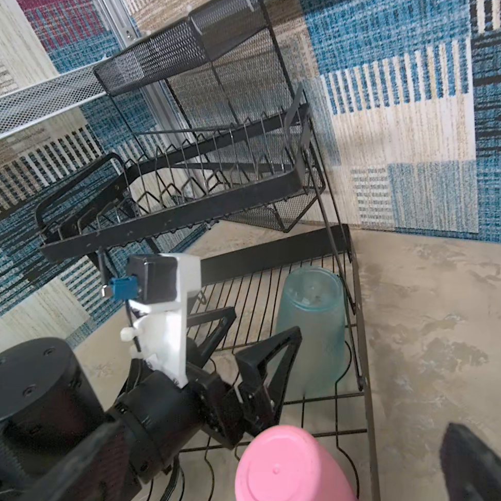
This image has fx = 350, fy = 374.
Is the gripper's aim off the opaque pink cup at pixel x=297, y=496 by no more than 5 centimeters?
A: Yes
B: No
B
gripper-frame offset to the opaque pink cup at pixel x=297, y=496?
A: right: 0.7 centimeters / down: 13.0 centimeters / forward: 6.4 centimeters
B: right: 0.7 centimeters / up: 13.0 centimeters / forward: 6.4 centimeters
A
